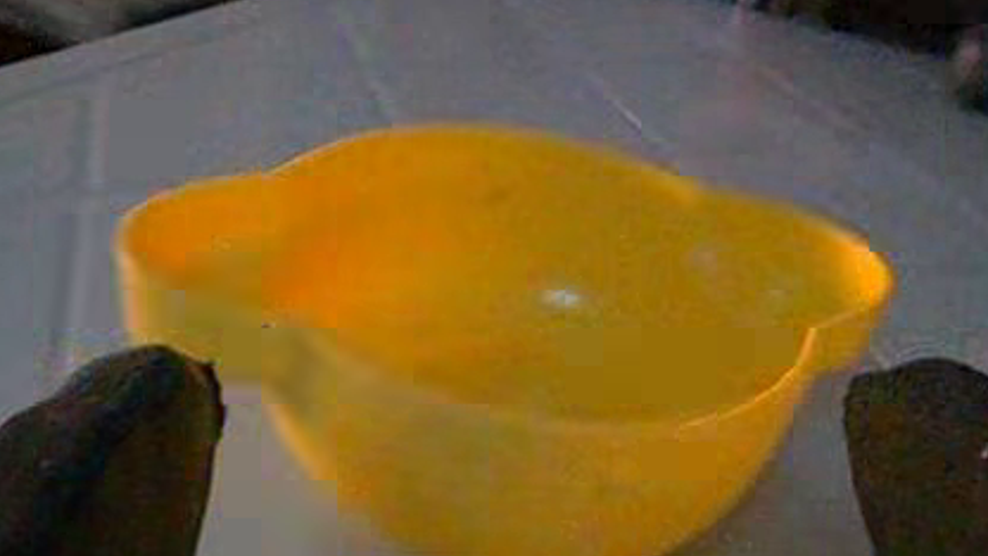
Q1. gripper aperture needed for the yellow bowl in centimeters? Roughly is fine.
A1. 11

